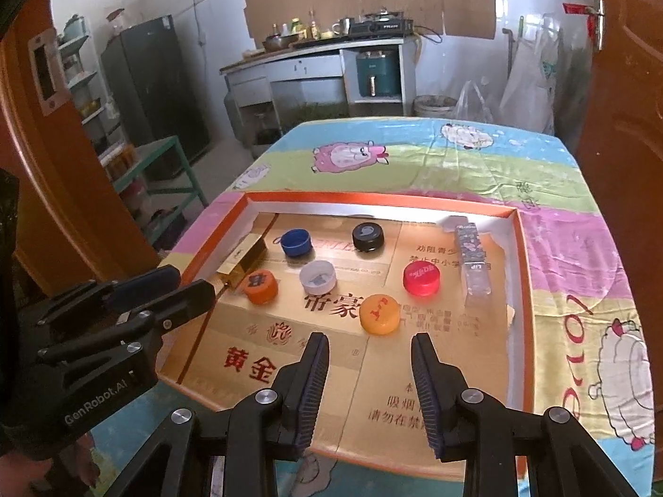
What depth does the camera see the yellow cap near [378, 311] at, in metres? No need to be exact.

0.21 m

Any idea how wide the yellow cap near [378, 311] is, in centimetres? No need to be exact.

3 cm

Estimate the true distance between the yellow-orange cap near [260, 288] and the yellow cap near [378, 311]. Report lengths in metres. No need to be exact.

0.10 m

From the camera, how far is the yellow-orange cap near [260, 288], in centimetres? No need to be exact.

23 cm

